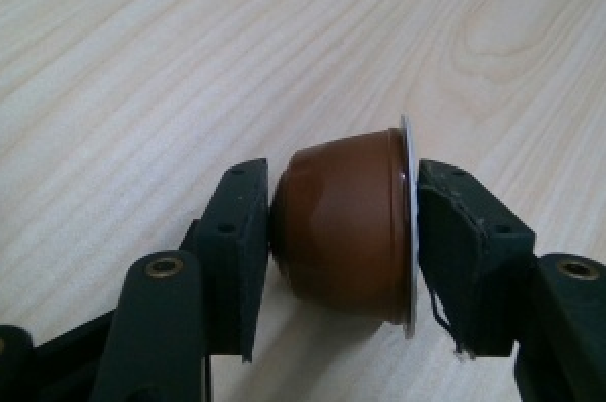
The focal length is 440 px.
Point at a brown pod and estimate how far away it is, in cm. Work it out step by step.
Pixel: (344, 230)
Endpoints: (273, 224), (413, 226)
Apparent span = sqrt((413 - 273)^2 + (226 - 224)^2) = 140 px
Real span: about 2.9 cm
Distance from the camera = focal length * real span / apparent span = 440 * 2.9 / 140 = 9.1 cm
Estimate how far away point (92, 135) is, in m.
0.137
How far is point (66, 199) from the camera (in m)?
0.127
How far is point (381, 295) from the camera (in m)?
0.089
